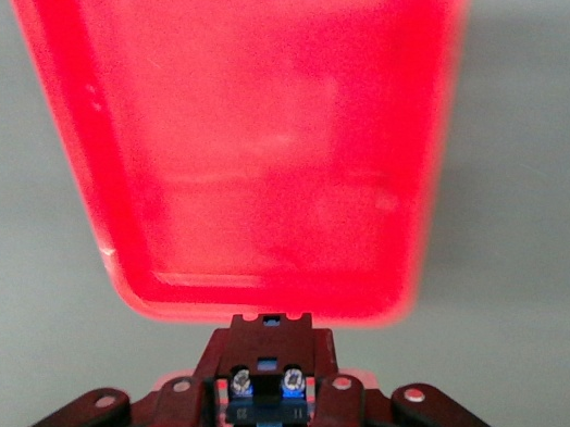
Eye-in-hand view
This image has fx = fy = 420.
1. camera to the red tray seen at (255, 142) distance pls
0.323 m
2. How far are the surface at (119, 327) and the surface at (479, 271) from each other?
0.371 m
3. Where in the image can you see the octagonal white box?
not in view
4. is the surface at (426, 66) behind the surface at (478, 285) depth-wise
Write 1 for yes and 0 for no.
0
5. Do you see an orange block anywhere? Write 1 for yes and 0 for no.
0
